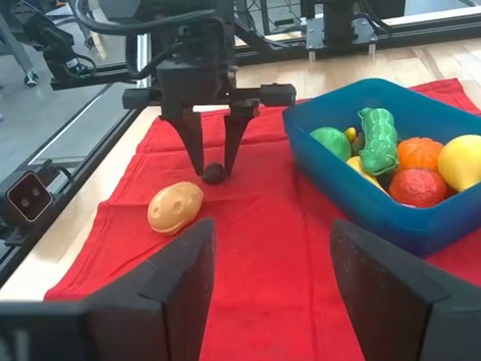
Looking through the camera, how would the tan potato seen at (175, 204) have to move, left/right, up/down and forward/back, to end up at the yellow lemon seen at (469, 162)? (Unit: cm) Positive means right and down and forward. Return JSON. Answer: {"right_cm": 24.0, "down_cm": -3.6, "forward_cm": -6.3}
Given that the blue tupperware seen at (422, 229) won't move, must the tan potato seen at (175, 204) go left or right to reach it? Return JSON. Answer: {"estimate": "right"}
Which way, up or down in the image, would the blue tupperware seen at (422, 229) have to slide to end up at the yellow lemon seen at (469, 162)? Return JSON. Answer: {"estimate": "up"}
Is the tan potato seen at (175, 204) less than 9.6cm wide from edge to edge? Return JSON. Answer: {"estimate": true}
